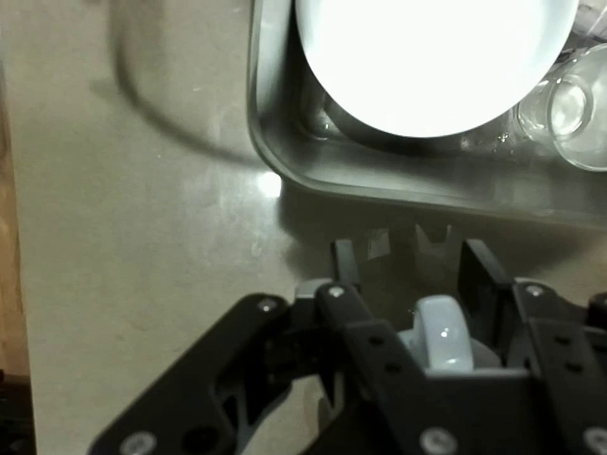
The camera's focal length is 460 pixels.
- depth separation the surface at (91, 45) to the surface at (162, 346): 0.04 meters.
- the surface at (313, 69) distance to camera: 0.29 meters.
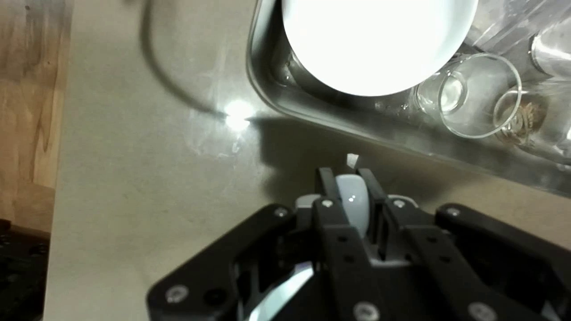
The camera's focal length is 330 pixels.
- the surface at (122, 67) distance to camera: 0.18 meters.
